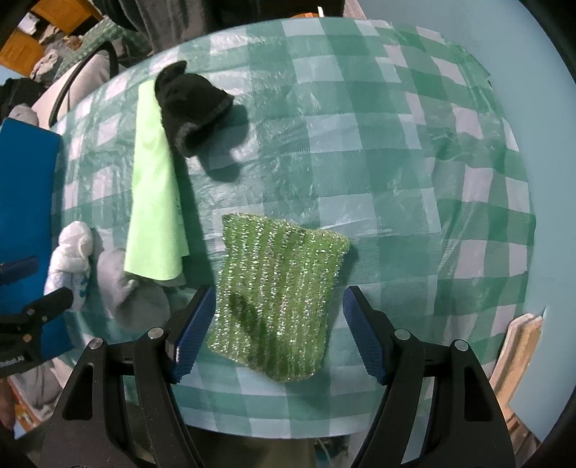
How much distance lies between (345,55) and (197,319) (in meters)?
0.210

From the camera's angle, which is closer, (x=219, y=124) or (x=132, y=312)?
(x=132, y=312)

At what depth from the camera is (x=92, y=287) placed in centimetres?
16.4

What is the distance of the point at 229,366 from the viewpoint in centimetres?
14.6

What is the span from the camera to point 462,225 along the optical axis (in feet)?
0.398

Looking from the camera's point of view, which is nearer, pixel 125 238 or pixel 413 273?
pixel 413 273

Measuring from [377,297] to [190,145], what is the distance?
0.151 metres

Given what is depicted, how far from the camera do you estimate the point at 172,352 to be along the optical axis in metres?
0.066

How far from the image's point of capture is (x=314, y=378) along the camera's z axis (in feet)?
0.449

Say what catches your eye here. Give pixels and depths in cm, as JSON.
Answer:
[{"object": "glittery green knitted scrubber", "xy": [277, 306], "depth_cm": 13.0}]

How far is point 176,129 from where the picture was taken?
0.350 ft

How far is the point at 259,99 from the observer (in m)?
0.142

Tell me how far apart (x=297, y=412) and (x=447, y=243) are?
17.5 centimetres

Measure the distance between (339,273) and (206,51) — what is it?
0.222 metres

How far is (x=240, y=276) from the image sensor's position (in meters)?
0.134

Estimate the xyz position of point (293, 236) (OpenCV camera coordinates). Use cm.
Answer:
(0.8, 0.2, 12.8)

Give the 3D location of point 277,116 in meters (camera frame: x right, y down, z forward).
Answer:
(-0.001, -0.082, 0.140)

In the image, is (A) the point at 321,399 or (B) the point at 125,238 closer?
(A) the point at 321,399
